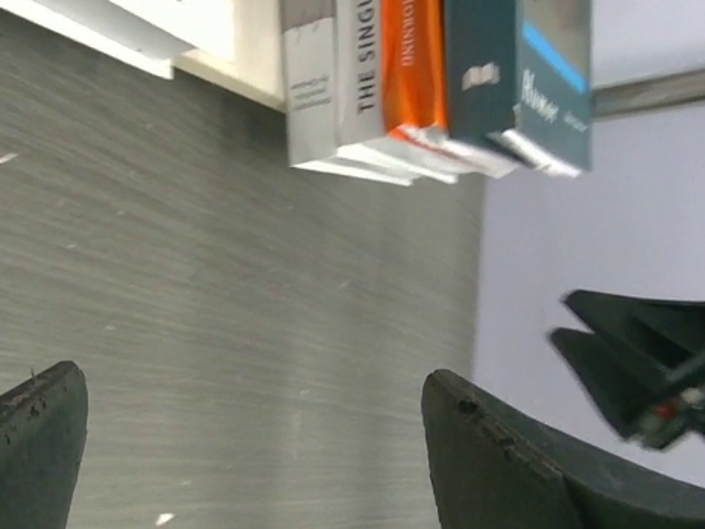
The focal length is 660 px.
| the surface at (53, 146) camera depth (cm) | 35.2 |
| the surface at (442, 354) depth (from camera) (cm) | 78.8 |
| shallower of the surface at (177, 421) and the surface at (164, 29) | surface at (164, 29) |
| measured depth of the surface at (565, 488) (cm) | 8.3 |
